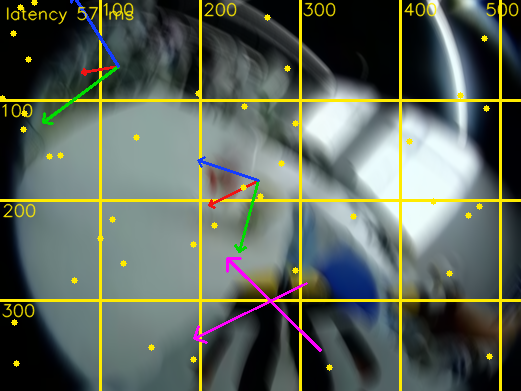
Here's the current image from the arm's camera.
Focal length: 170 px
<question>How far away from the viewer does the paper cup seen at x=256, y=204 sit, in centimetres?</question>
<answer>~29 centimeters</answer>
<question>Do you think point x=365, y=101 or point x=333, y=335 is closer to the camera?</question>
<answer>Point x=333, y=335</answer>
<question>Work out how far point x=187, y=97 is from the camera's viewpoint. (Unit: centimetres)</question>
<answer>~171 centimeters</answer>
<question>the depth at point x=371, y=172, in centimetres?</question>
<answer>~257 centimeters</answer>
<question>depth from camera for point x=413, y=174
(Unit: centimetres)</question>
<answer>~196 centimeters</answer>
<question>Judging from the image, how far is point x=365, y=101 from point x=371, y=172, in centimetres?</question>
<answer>~177 centimeters</answer>
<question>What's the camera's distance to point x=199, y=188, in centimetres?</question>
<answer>~26 centimeters</answer>
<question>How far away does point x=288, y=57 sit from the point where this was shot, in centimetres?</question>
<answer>~383 centimeters</answer>
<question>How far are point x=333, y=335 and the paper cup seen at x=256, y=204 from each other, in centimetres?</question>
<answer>~25 centimeters</answer>
